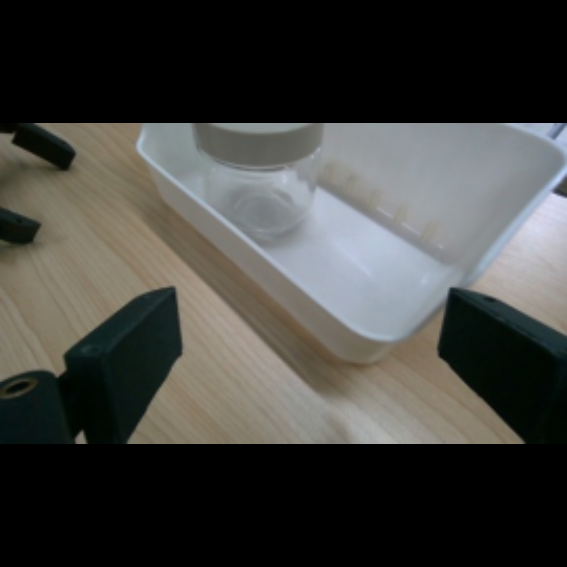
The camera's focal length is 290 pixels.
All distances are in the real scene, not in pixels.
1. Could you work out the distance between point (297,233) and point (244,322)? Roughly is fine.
about 3 inches
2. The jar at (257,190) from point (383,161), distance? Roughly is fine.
about 4 inches
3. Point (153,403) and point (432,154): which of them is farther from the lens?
point (432,154)
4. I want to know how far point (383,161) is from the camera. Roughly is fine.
about 9 inches
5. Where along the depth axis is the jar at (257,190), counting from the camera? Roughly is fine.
about 7 inches
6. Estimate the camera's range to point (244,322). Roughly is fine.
about 7 inches
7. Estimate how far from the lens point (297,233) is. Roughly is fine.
about 9 inches
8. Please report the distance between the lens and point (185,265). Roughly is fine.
about 8 inches
